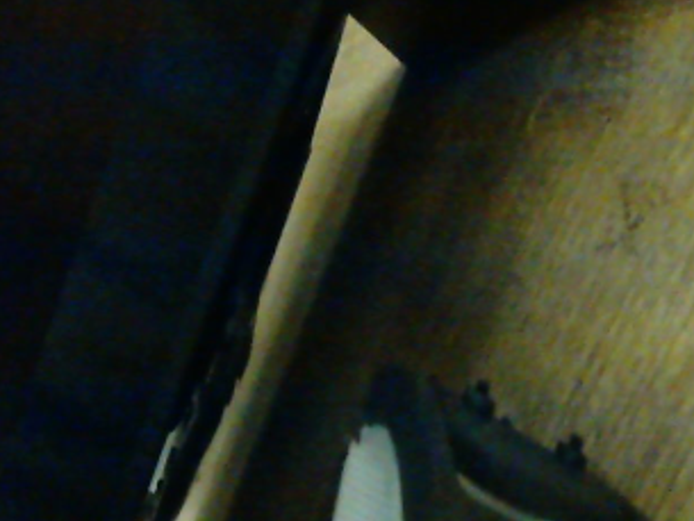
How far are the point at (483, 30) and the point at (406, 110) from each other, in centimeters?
Close to 5.6 centimeters.
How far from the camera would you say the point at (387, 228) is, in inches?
Around 8.4 inches.
